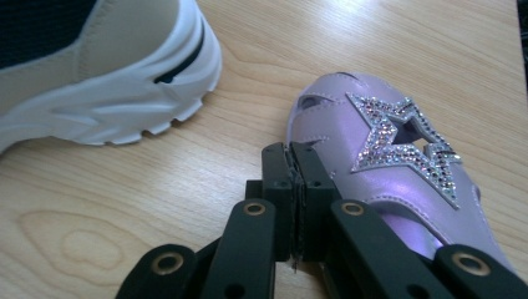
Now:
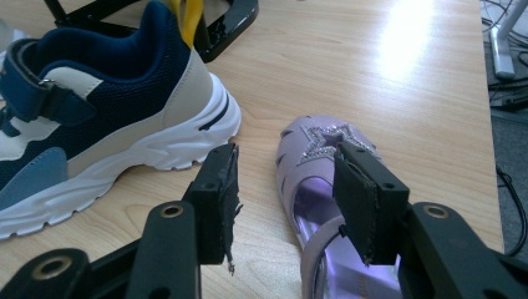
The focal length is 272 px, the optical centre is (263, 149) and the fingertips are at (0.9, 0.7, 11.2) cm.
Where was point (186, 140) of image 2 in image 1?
[130, 100]
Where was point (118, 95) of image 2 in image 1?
out of view
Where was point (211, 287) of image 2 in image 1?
out of view
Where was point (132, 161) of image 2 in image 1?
[24, 133]
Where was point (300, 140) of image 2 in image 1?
[349, 121]
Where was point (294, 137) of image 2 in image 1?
[334, 113]
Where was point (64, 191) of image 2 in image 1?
out of view
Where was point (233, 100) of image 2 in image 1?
[209, 29]
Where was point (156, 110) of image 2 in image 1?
[61, 43]
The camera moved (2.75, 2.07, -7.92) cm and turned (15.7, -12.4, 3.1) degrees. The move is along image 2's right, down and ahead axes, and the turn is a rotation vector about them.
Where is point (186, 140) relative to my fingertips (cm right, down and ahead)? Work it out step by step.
In image 1: (130, 100)
Lens distortion: small
With the camera's turn undone = (130, 100) rotated by (-15.7, 12.4, -3.1) degrees = (198, 181)
Parallax in y = 181 - 140 = 41 px
Pixels from centre = 181 - 149 = 32 px
Depth = (focal length * move down - pixels from centre * move ahead) / parallax = (272 * 2.07 - 32 * (-7.92)) / 41 = (563.04 - (-253.44)) / 41 = 816.48 / 41 = 19.9 cm
Right of the camera = (x - centre x) * depth / focal length = (186 - 263) * 19.9 / 272 = -5.6 cm
Down from the camera = (y - centre y) * depth / focal length = (140 - 149) * 19.9 / 272 = -0.7 cm
From the fingertips = (right, down, depth) - fingertips = (-5.6, -0.7, 19.9) - (0.9, 0.7, 11.2) = (-6.5, -1.4, 8.7) cm
Would the fingertips close on that exact spot? no
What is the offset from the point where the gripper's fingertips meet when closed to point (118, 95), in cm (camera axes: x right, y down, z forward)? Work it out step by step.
In image 1: out of view, so can't triangulate
Depth ~ 15.9 cm
Right of the camera = (x - centre x) * depth / focal length = (118 - 263) * 15.9 / 272 = -8.5 cm
Down from the camera = (y - centre y) * depth / focal length = (95 - 149) * 15.9 / 272 = -3.2 cm
From the fingertips = (right, down, depth) - fingertips = (-8.5, -3.2, 15.9) - (0.9, 0.7, 11.2) = (-9.4, -3.9, 4.7) cm
Would the fingertips close on that exact spot? no
